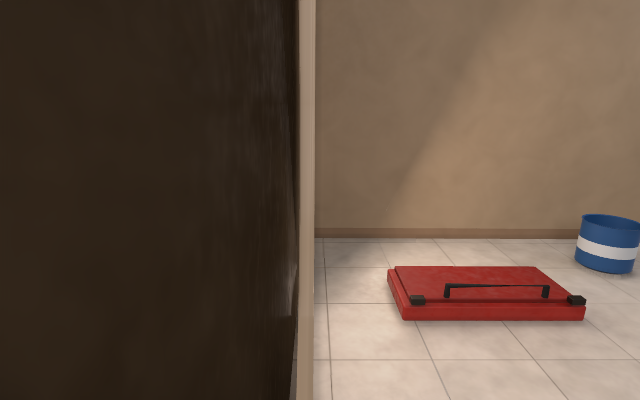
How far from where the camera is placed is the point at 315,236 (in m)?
3.277

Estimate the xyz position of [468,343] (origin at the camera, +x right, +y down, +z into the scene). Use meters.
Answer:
(0.773, 0.747, 1.868)

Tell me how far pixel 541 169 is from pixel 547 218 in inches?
18.50

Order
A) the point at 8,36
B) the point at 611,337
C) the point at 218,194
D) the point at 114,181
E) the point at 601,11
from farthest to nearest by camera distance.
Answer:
the point at 601,11
the point at 611,337
the point at 218,194
the point at 114,181
the point at 8,36

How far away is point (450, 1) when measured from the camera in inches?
109.22

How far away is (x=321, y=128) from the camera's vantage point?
9.906 feet

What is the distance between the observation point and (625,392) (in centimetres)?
156.2

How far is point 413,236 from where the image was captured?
3.289 meters

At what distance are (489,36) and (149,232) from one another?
3.274 meters

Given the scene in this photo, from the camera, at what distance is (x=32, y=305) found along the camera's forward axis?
12.9 cm

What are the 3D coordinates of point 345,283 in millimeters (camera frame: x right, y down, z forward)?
(175, 575, 2469)

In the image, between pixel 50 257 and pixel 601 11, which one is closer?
pixel 50 257

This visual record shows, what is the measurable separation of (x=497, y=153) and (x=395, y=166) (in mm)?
883

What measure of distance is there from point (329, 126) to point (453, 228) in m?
1.460

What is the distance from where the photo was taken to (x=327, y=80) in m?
2.918

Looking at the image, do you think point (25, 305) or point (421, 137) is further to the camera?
point (421, 137)

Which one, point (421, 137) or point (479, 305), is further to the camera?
point (421, 137)

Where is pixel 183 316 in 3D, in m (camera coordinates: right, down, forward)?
(-0.106, 0.090, 0.278)

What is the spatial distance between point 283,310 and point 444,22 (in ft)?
8.638

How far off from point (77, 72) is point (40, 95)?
26mm

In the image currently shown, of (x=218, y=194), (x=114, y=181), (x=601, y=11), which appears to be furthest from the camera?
(x=601, y=11)

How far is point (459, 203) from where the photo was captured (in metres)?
3.211

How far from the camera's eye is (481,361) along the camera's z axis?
1.740 metres
